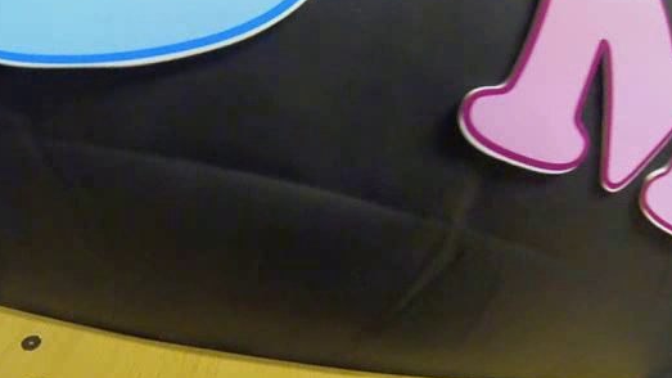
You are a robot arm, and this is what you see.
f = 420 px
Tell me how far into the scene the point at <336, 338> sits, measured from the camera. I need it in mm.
390 mm
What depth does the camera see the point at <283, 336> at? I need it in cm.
38.6 cm
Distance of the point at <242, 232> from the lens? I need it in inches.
12.2 in
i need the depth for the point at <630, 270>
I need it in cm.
34.6 cm
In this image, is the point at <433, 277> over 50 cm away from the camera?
no
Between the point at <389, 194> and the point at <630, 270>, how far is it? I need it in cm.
28.3 cm
